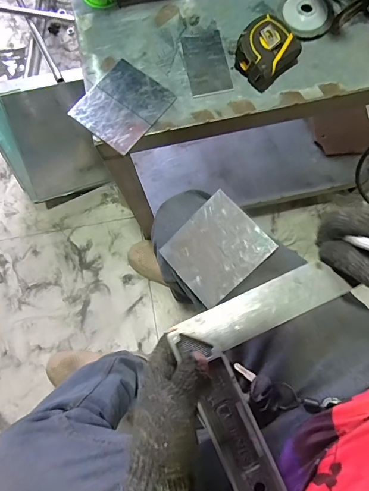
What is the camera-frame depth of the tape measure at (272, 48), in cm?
45.0
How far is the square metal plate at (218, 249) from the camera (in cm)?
41.8
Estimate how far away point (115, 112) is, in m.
0.459
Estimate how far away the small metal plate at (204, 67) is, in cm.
47.4
